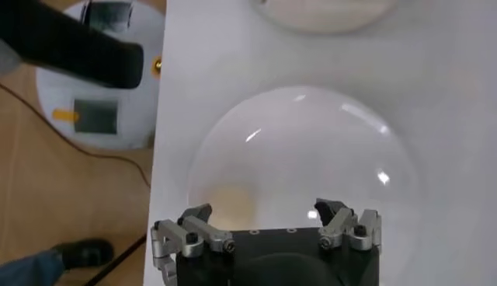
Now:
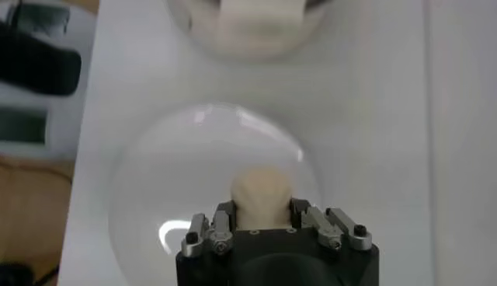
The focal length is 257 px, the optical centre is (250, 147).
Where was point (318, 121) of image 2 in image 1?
[410, 100]
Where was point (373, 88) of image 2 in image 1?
[481, 55]
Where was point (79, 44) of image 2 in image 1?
[142, 36]
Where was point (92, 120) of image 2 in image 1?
[168, 109]
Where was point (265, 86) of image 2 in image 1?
[347, 62]
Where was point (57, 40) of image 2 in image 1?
[122, 34]
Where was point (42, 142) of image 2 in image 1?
[114, 132]
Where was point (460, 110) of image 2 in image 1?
out of view
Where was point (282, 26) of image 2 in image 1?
out of view
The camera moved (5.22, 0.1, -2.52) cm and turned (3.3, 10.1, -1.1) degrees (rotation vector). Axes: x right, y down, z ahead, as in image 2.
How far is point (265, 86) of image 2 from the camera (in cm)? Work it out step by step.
In image 1: (347, 62)
Lens distortion: small
Without the rotation = (347, 62) rotated by (-3.3, -10.1, 1.1) degrees = (298, 83)
Parallax in x = 298 − 265 = 33 px
Pixels from centre = 298 − 250 = 48 px
Depth = (focal length × move right − pixels from centre × move ahead) ÷ parallax = (257 × 5.22 − 48 × (-2.52)) ÷ 33 = (1341.54 − (-120.96)) ÷ 33 = 1462.5 ÷ 33 = 44.3 cm
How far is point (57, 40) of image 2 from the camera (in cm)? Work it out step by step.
In image 1: (122, 34)
Lens distortion: small
Without the rotation = (122, 34) rotated by (-3.3, -10.1, 1.1) degrees = (66, 37)
Parallax in x = 66 − 57 = 9 px, too small to triangulate
Estimated depth ≈ 90.8 cm
